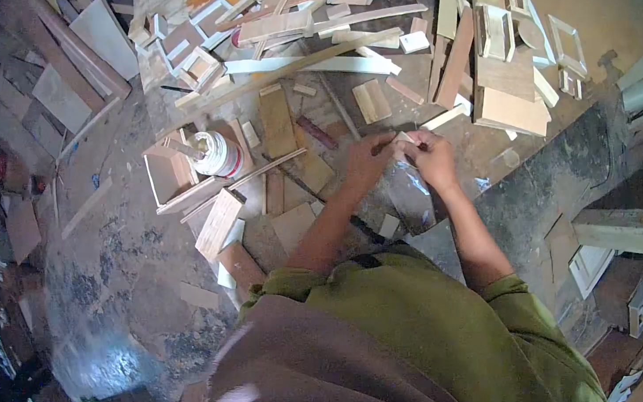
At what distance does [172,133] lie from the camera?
0.582 m

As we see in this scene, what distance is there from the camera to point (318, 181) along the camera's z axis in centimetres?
55.5

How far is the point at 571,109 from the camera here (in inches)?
18.67

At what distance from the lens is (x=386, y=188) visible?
0.526 metres

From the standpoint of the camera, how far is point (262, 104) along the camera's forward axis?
564mm

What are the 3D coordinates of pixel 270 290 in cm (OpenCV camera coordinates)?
(-7.6, 12.8, 36.9)

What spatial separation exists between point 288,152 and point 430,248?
115.8 cm

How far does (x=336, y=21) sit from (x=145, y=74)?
0.573 meters

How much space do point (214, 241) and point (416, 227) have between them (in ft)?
1.410

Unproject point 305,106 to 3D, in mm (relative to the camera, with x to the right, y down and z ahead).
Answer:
(-40, -202, 562)

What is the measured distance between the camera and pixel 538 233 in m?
1.368

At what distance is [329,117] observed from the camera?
0.544 m

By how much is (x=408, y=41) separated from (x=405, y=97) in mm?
125

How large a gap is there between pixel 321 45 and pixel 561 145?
74.14 inches

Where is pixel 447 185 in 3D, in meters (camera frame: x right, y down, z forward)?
(0.189, -0.023, 0.376)

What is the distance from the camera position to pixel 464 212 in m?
0.364

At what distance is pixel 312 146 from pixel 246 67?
0.245m

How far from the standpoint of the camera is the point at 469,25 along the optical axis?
454 millimetres
